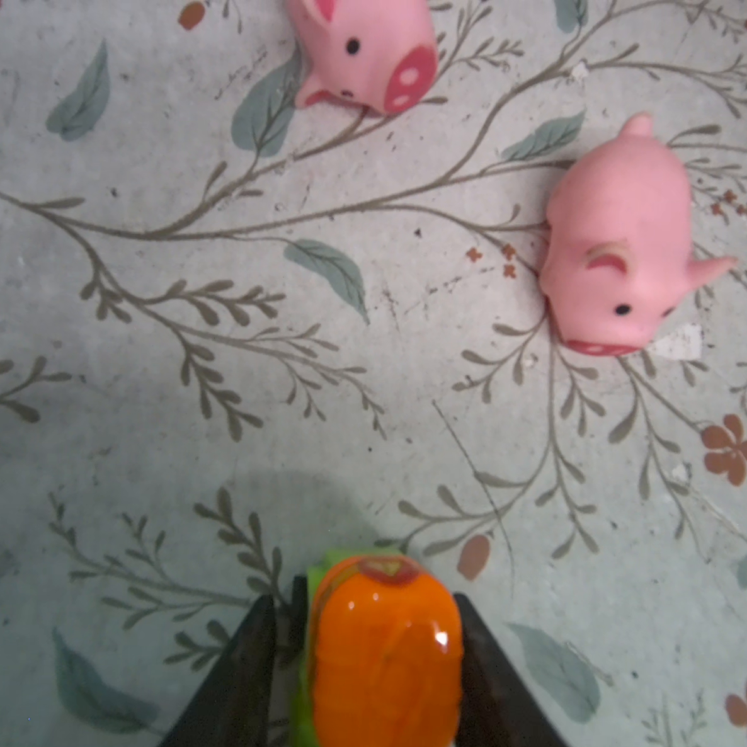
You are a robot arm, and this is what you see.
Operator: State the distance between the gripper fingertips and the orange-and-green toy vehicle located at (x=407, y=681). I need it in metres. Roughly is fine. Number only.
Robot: 0.03
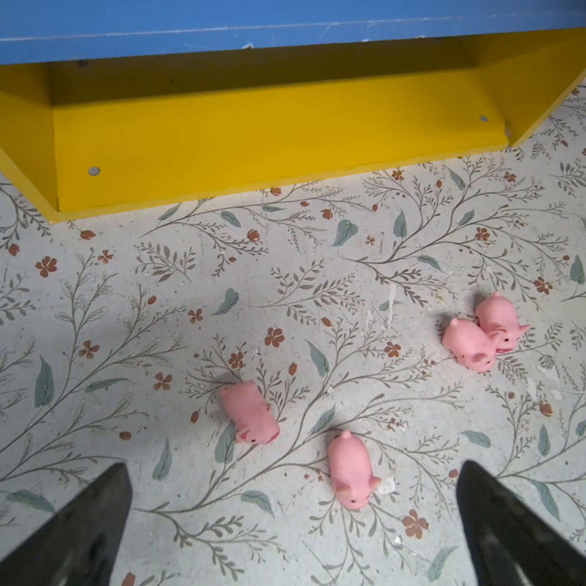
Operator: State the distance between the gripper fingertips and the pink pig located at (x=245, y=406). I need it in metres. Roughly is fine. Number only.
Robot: 0.14
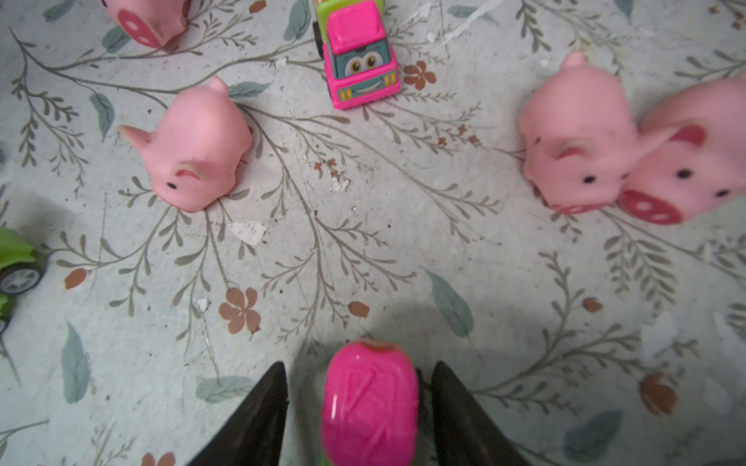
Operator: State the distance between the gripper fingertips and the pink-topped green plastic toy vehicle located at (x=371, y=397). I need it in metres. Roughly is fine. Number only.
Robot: 0.02
